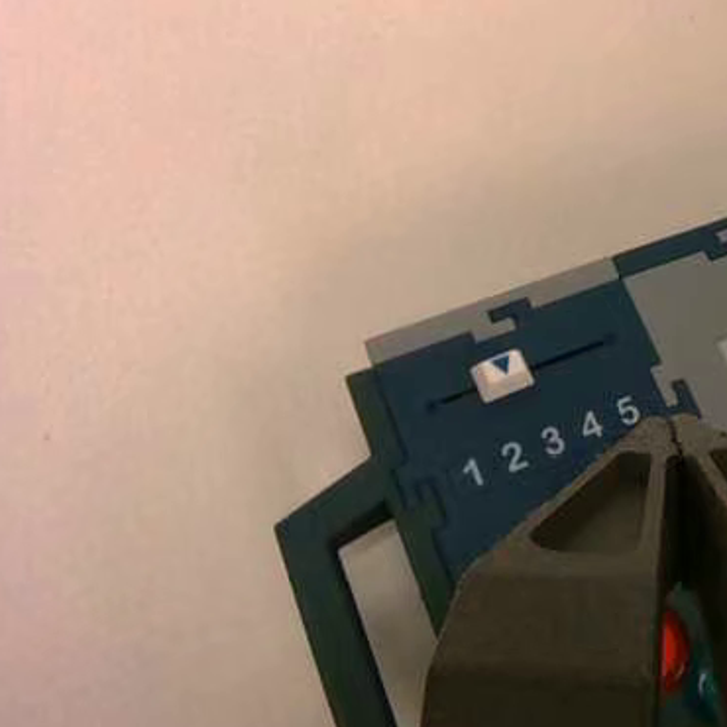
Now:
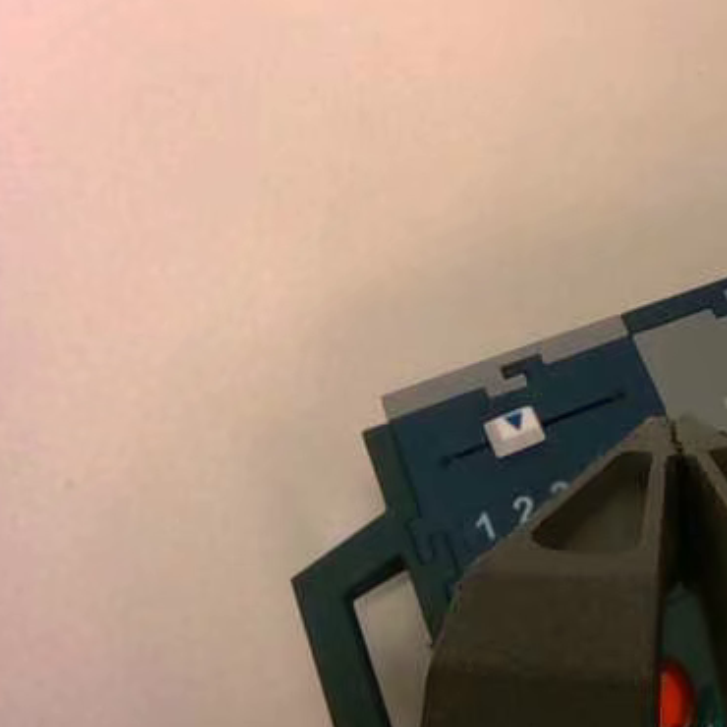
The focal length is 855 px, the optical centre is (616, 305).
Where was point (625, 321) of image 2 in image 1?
[616, 264]
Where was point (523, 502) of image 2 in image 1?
[511, 448]
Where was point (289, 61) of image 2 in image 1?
[265, 2]
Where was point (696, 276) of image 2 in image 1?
[690, 215]
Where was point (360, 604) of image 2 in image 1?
[345, 553]
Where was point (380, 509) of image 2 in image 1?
[364, 456]
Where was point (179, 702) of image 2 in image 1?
[164, 654]
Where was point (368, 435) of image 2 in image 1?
[351, 380]
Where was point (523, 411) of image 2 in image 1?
[510, 355]
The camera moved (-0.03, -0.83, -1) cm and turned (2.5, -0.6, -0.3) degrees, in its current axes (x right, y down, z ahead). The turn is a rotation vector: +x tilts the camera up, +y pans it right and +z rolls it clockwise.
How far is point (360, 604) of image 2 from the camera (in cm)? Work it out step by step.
In image 1: (345, 553)
Lens distortion: small
With the camera's turn undone = (345, 553) rotated by (-2.5, 0.6, 0.3) degrees = (350, 592)
Shift in y = 592 - 604 = -12 px
Pixels from centre = 592 - 305 = 287 px
Depth = (focal length * move down - pixels from centre * move ahead) / shift = (855 * (-0.83) - 287 * (-1)) / (-12) = (-709.65 - (-287)) / (-12) = -422.65 / (-12) = 35.2 cm
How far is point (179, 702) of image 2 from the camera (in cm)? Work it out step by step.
In image 1: (164, 654)
Lens distortion: small
With the camera's turn undone = (164, 654) rotated by (-2.5, 0.6, 0.3) degrees = (165, 694)
Shift in x = 165 - 179 = -14 px
Pixels from centre = 165 - 616 = -451 px
Depth = (focal length * move right - pixels from centre * move ahead) / shift = (855 * (-0.03) - (-451) * (-1)) / (-14) = (-25.65 - 451) / (-14) = -476.65 / (-14) = 34.0 cm
